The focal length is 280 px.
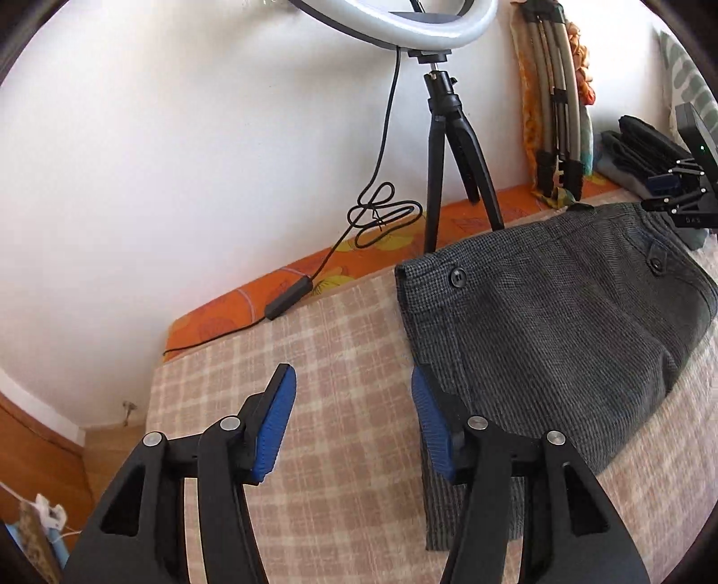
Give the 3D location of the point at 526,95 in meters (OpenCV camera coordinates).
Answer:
(0.226, -0.266, 0.236)

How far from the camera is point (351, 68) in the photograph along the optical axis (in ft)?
0.71

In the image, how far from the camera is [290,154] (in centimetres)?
27.8

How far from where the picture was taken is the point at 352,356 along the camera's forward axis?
0.834 ft

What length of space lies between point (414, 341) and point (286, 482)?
0.17 meters

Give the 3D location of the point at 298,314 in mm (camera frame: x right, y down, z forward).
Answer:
(-63, 18, 308)

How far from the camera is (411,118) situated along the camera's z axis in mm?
268

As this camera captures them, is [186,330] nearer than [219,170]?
No

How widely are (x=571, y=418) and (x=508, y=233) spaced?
177 mm

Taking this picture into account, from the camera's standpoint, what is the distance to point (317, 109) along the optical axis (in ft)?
0.81

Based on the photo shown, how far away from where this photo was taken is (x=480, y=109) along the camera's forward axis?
10.36 inches

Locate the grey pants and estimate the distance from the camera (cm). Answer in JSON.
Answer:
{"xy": [552, 315], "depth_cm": 18.7}

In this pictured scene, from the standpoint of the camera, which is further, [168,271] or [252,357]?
[168,271]

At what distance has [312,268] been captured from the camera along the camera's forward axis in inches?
14.43

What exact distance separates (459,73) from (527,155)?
16.1 centimetres

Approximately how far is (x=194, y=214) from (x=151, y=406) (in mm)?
279

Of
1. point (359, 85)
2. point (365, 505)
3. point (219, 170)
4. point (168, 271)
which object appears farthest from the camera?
point (168, 271)

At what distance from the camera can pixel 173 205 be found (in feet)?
0.92

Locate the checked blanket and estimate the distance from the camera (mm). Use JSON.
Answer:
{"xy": [323, 449], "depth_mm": 204}
